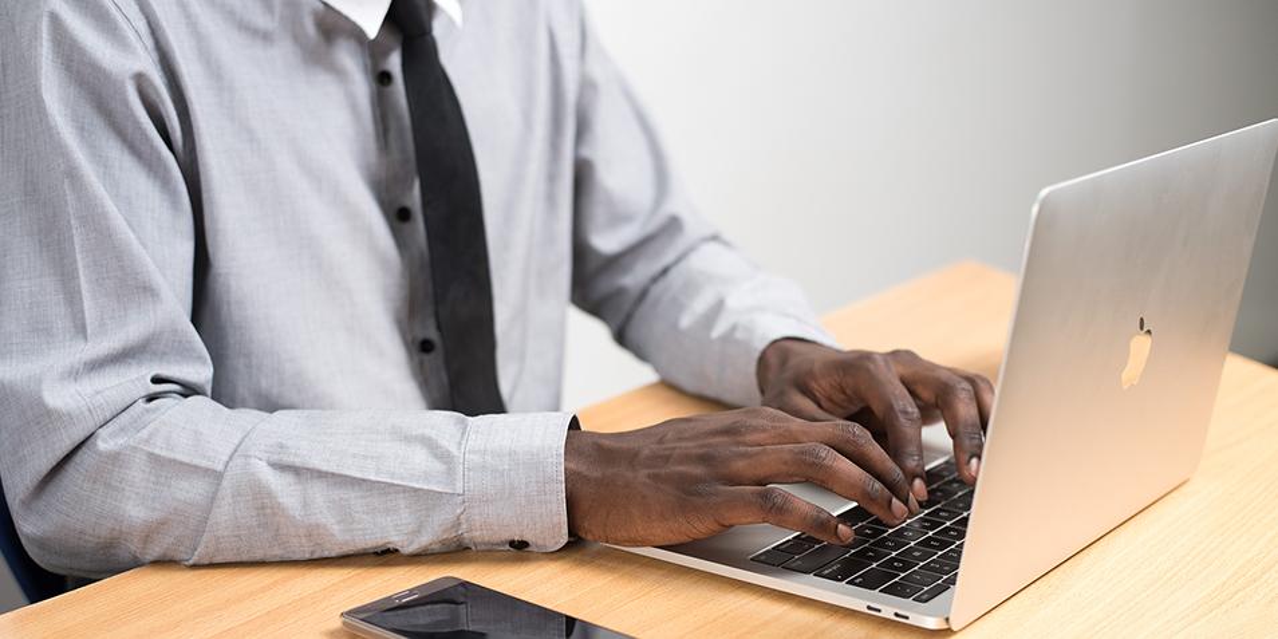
Along the camera's viewing axis, the laptop keyboard is 1.141 m out.
Ranking the spot at pixel (604,271) and the shirt cuff near (516,481) by depth, the farther comes out as the spot at pixel (604,271).
Judging by eye, the spot at pixel (142,423) is 1.167 m from the camera.
